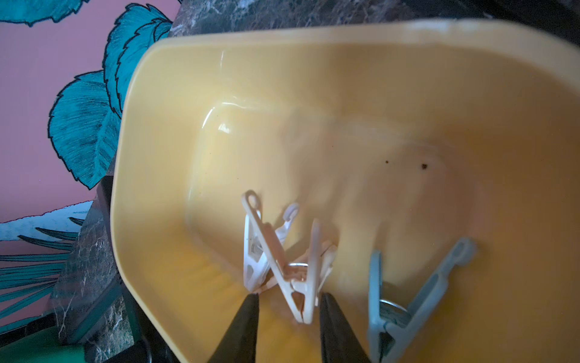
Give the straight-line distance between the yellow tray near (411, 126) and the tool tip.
The gap between the jaw tips and the yellow tray near (411, 126) is about 102 mm.

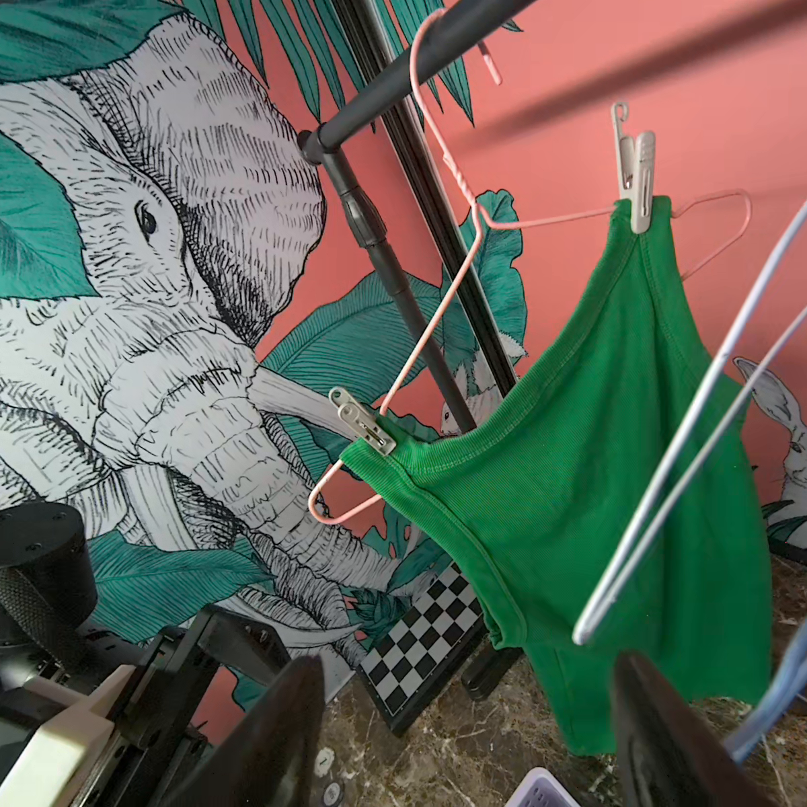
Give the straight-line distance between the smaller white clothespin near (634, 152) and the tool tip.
The gap between the jaw tips and the smaller white clothespin near (634, 152) is about 321 mm.

